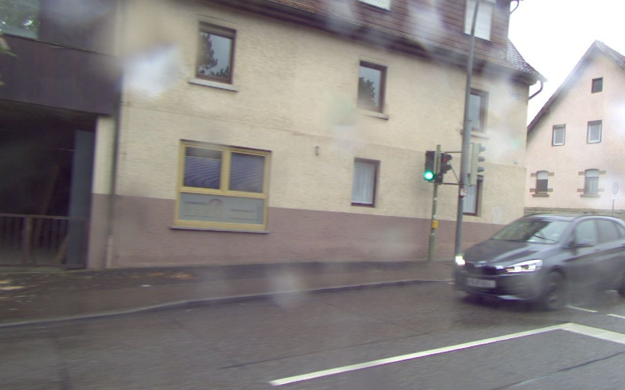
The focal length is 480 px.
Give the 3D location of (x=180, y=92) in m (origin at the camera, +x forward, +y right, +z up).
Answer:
(11.12, -2.94, 2.22)

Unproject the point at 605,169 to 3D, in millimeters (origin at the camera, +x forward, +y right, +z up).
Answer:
(26990, 17139, 1419)

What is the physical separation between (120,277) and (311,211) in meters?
4.87

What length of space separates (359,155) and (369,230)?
1963 mm

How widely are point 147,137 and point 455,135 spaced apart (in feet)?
28.1

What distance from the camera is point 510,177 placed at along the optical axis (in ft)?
49.4

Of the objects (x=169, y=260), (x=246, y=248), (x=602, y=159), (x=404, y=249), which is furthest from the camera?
(x=602, y=159)

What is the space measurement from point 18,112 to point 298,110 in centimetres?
648

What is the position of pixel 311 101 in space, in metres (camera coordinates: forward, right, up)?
(12.41, -0.02, 2.29)

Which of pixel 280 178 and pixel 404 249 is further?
pixel 404 249

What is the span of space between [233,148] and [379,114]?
4.15 meters

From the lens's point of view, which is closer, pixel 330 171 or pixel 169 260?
pixel 169 260

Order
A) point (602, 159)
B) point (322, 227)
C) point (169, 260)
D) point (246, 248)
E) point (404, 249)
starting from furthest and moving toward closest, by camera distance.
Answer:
point (602, 159) > point (404, 249) > point (322, 227) > point (246, 248) > point (169, 260)

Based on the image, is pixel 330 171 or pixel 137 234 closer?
pixel 137 234

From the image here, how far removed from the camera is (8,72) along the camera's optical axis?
31.9 feet

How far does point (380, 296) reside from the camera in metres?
13.1

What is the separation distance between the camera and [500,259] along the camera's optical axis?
8258 millimetres

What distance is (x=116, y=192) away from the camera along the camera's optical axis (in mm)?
10581

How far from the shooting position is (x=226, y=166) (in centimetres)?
1161

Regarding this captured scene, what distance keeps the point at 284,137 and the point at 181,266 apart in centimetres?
385

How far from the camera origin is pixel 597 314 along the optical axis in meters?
7.01

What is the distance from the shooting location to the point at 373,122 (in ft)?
42.9

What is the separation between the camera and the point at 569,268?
7.86 m
